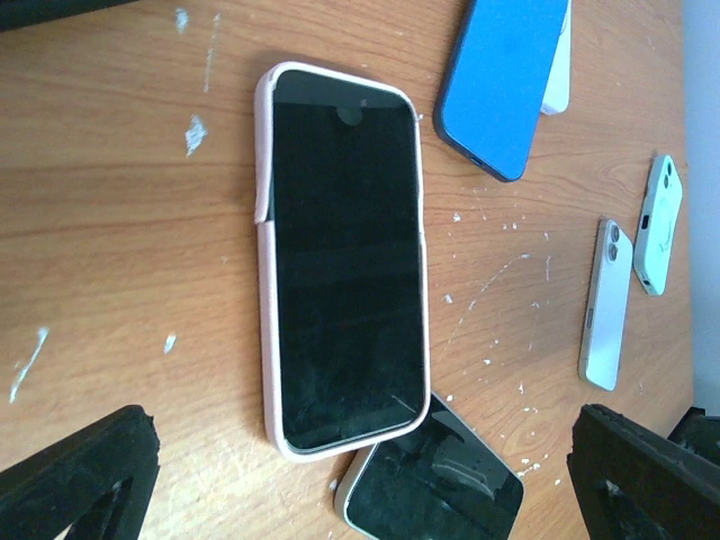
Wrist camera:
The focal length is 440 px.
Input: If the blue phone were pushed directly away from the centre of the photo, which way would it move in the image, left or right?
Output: right
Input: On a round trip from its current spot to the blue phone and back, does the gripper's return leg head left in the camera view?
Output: yes
